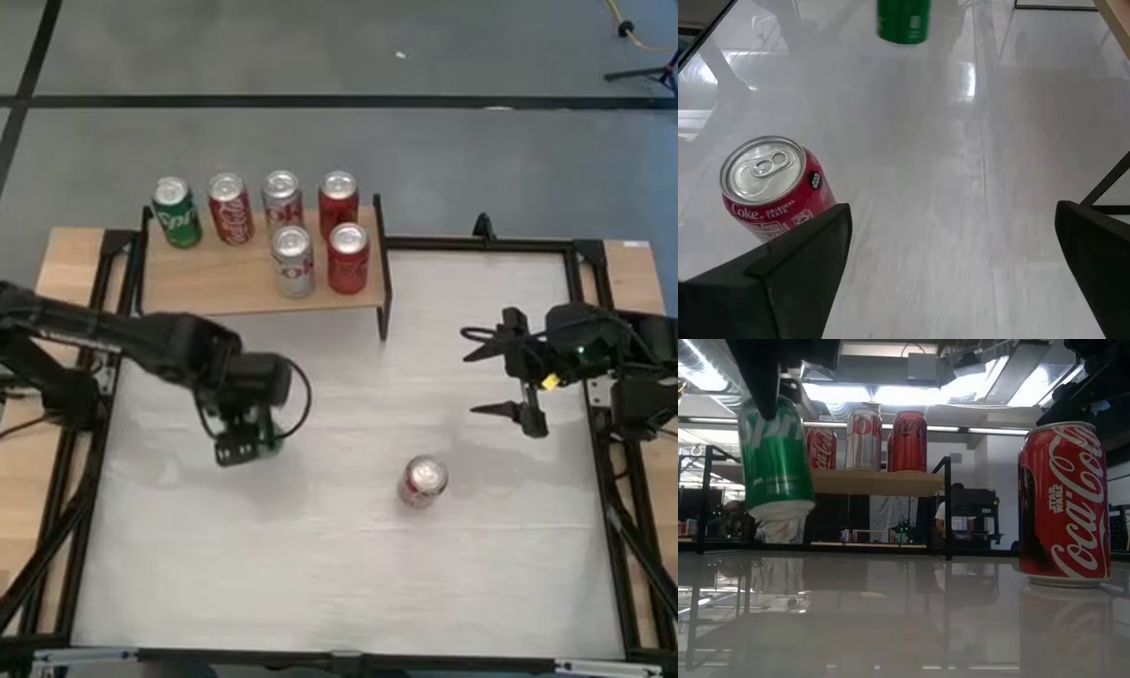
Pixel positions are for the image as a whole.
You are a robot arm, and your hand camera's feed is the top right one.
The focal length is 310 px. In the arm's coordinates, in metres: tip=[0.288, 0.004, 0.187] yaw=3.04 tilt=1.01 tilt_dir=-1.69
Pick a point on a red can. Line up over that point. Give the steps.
Red can: at (771, 192)
Where the gripper would land: (930, 327)
Gap right in the picture ~ -0.105 m
Gap up in the picture ~ 0.053 m
Picture right, in the arm's axes = (cos(yaw), sin(yaw)) = (cos(3.04), sin(3.04)) = (-0.995, 0.101)
Picture up, in the arm's axes = (-sin(yaw), cos(yaw)) = (-0.101, -0.995)
Move = gap right * picture right + gap up * picture up = -0.105 * (-0.995, 0.101) + 0.053 * (-0.101, -0.995) = (0.099, -0.063) m
Target = tip + move = (0.288, 0.004) + (0.099, -0.063) = (0.387, -0.059) m
Distance to move = sqrt(0.099**2 + (-0.063)**2) = 0.117 m
Already lined up (within 0.02 m)? 0.117 >= 0.02, so no
